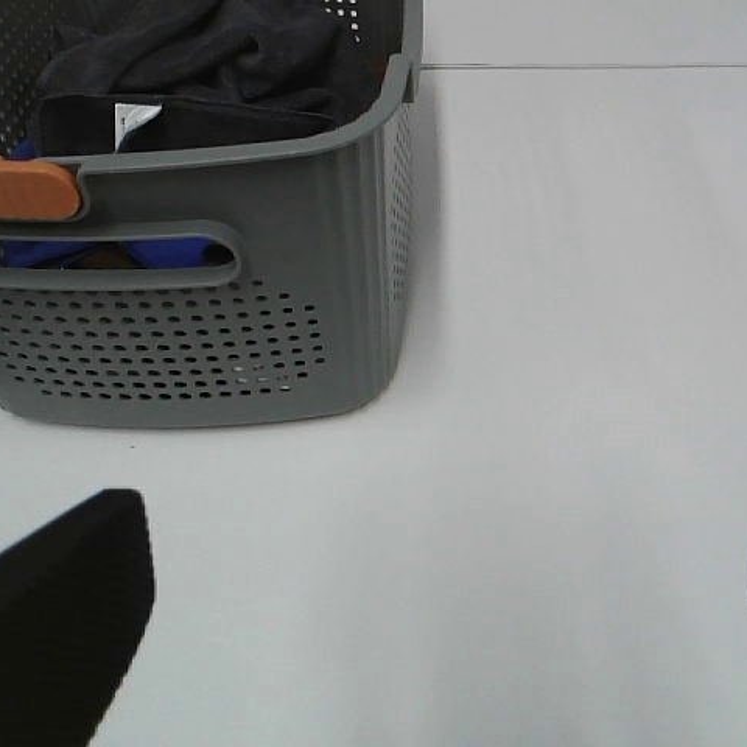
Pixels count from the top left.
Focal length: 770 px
The side-to-side move that centers the gripper on the grey basket seen at [271, 312] is 8.3 centimetres to the left.
In the end effector frame, the vertical misalignment between the approach axis and the towel seen at [207, 55] is 6.7 centimetres up.
In this image, the towel seen at [207, 55] sits on the gripper's left.
The estimated depth of the towel seen at [207, 55] from the camera is 48.2 centimetres.
In the gripper's forward direction, the gap from the tips to the grey basket seen at [271, 312] measures 24.3 centimetres.
